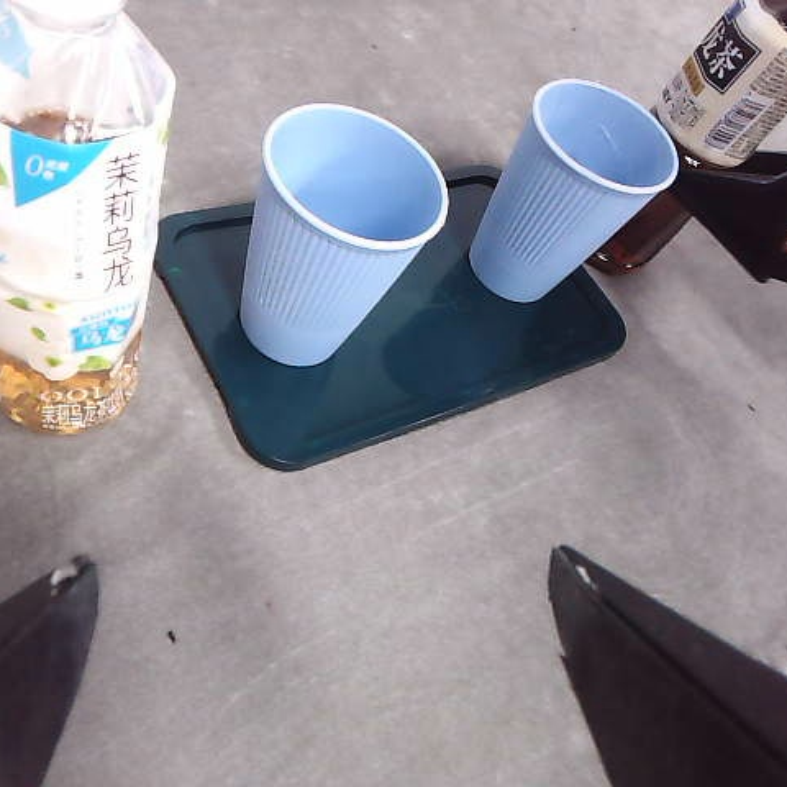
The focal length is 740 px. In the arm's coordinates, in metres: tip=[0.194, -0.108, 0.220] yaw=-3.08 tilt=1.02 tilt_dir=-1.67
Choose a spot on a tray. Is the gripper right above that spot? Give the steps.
Tray: pixel (441, 348)
Going straight down, the gripper lands at: (198, 784)
Error right in the picture ≈ 0.113 m
Error up in the picture ≈ 0.222 m
Picture right, in the arm's axes = (cos(yaw), sin(yaw)) = (cos(-3.08), sin(-3.08)) = (-0.998, -0.062)
Picture up, in the arm's axes = (-sin(yaw), cos(yaw)) = (0.062, -0.998)
Move = error right × picture right + error up × picture up = 0.113 × (-0.998, -0.062) + 0.222 × (0.062, -0.998) = (-0.099, -0.229) m
New position = tip + move = (0.194, -0.108) + (-0.099, -0.229) = (0.095, -0.337) m
Length of the move = √((-0.099)² + (-0.229)²) = 0.249 m
Lined up (within 0.02 m)? 0.249 ≥ 0.02, so no
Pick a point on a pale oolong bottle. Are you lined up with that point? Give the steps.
Pale oolong bottle: pixel (59, 90)
Going straight down, the gripper lands at: (198, 784)
Error right in the picture ≈ -0.071 m
Error up in the picture ≈ 0.135 m
Picture right, in the arm's axes = (cos(yaw), sin(yaw)) = (cos(-3.08), sin(-3.08)) = (-0.998, -0.062)
Picture up, in the arm's axes = (-sin(yaw), cos(yaw)) = (0.062, -0.998)
Move = error right × picture right + error up × picture up = -0.071 × (-0.998, -0.062) + 0.135 × (0.062, -0.998) = (0.079, -0.130) m
New position = tip + move = (0.194, -0.108) + (0.079, -0.130) = (0.273, -0.238) m
Length of the move = √(0.079² + (-0.130)²) = 0.152 m
Lined up (within 0.02 m)? 0.152 ≥ 0.02, so no
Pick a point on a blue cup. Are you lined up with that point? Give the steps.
Blue cup: pixel (545, 204)
Going straight down, the gripper lands at: (198, 784)
Error right in the picture ≈ 0.145 m
Error up in the picture ≈ 0.265 m
Picture right, in the arm's axes = (cos(yaw), sin(yaw)) = (cos(-3.08), sin(-3.08)) = (-0.998, -0.062)
Picture up, in the arm's axes = (-sin(yaw), cos(yaw)) = (0.062, -0.998)
Move = error right × picture right + error up × picture up = 0.145 × (-0.998, -0.062) + 0.265 × (0.062, -0.998) = (-0.128, -0.273) m
New position = tip + move = (0.194, -0.108) + (-0.128, -0.273) = (0.066, -0.381) m
Length of the move = √((-0.128)² + (-0.273)²) = 0.302 m
Lined up (within 0.02 m)? 0.302 ≥ 0.02, so no
